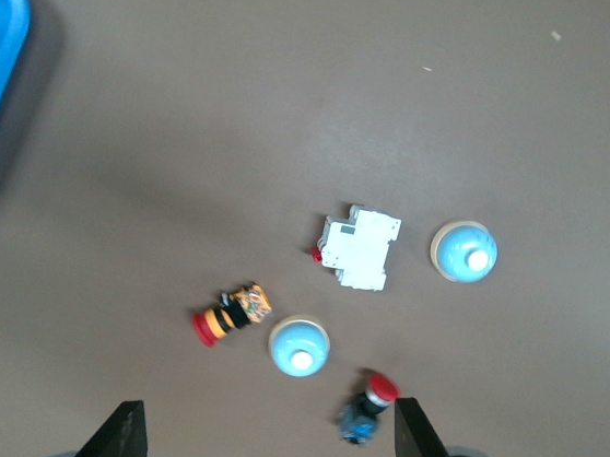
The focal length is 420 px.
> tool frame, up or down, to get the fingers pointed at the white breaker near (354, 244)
To aim directly at the white breaker near (354, 244), the end effector must shift, in its own frame, up.
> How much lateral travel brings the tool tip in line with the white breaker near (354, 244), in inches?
For the fingers to line up with the white breaker near (354, 244), the hand should shift 2.7 in right.
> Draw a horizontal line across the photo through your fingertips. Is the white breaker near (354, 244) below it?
No.
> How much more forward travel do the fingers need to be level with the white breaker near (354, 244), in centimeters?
The white breaker near (354, 244) lies ahead of the gripper tips, along the gripper axis, by 24.8 cm.
